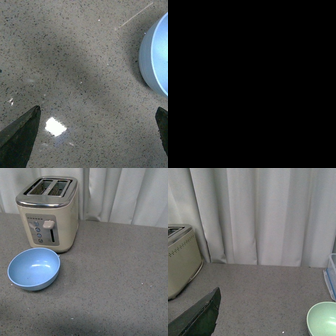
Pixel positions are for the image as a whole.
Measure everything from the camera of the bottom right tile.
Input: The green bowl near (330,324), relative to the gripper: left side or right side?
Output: Right.
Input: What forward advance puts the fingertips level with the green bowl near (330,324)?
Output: 17.3 centimeters.
